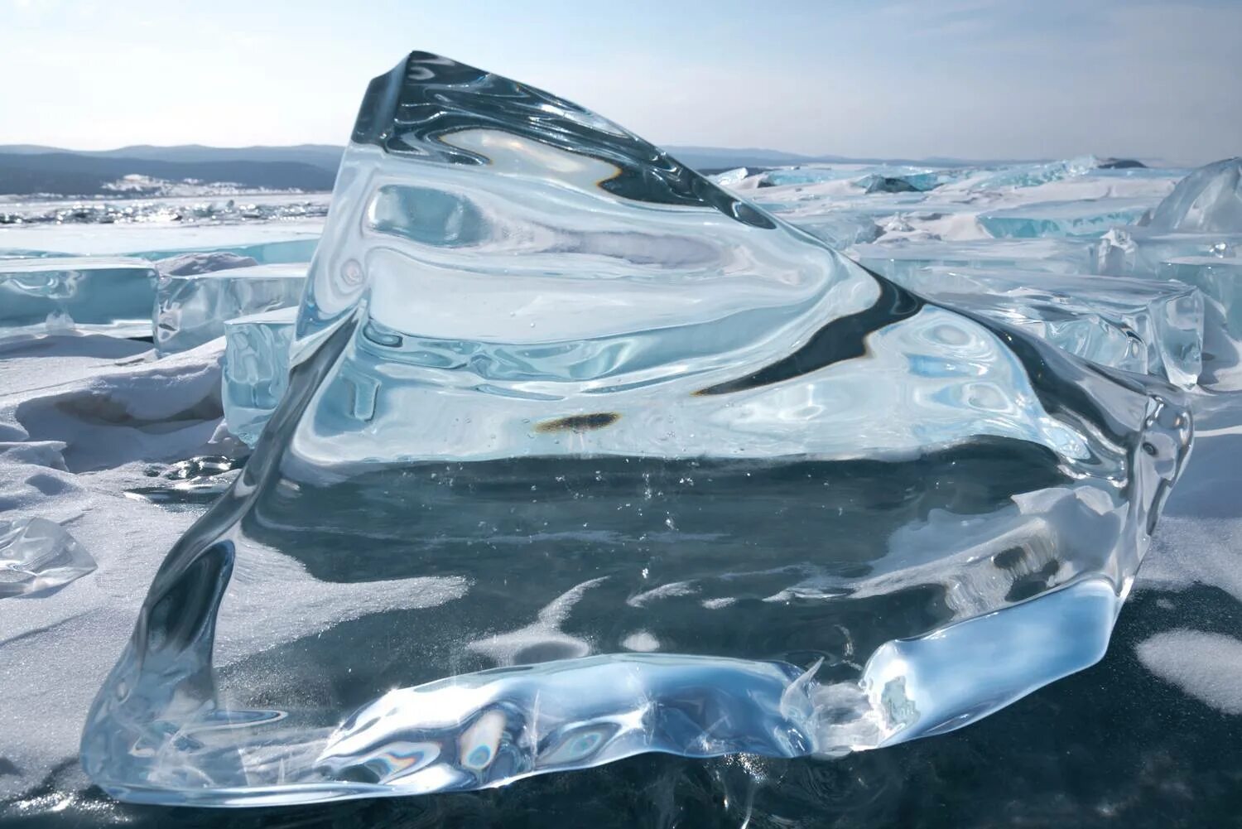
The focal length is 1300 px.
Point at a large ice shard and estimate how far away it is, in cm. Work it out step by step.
Position in the image: (618, 485)
Endpoints: (171, 552), (1185, 433)
Size in the image = sqrt((1185 - 171)**2 + (552 - 433)**2) = 1021 px
Actual size ~ 70.0 cm
Distance from the camera = focal length * actual size / size in the image = 1300 * 70.0 / 1021 = 89.1 cm
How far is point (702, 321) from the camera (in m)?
0.911
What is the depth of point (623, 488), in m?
0.919
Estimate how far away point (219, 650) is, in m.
0.810
